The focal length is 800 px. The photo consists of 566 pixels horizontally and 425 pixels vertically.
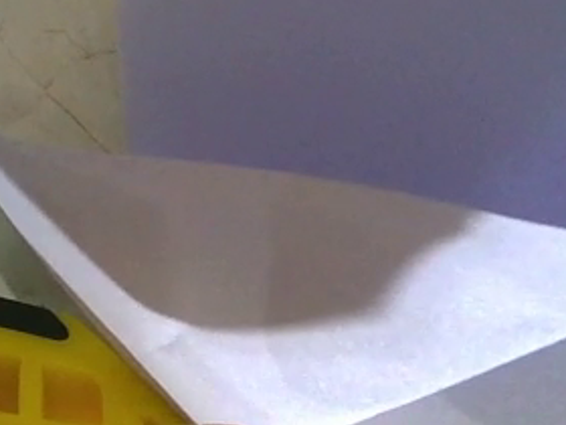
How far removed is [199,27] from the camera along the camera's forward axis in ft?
0.341

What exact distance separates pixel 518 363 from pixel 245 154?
0.042 metres

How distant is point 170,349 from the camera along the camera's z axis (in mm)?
130

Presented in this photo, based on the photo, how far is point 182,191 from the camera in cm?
11.7

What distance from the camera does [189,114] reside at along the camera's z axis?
0.364 feet

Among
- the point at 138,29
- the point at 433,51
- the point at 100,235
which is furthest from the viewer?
the point at 100,235

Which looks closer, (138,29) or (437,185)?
(437,185)

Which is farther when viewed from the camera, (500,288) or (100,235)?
(100,235)

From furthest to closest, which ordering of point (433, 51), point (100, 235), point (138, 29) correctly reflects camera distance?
1. point (100, 235)
2. point (138, 29)
3. point (433, 51)

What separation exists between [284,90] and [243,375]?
0.045 metres

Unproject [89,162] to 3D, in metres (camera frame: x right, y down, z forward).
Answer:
(-0.032, -0.008, 0.128)

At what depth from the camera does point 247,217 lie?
0.362ft

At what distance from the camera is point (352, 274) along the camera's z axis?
0.336 ft

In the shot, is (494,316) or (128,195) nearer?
(494,316)

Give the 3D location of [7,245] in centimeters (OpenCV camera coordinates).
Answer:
(-5.5, 0.7, 15.3)

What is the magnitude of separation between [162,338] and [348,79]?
0.195 ft

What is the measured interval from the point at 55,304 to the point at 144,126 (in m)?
0.050

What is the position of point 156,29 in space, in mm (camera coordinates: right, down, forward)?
(-18, -26, 109)

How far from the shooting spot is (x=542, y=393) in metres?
0.092

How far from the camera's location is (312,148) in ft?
0.327

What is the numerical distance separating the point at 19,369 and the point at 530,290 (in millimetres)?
75

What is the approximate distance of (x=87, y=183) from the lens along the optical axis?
0.427 ft

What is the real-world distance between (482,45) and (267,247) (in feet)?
0.136
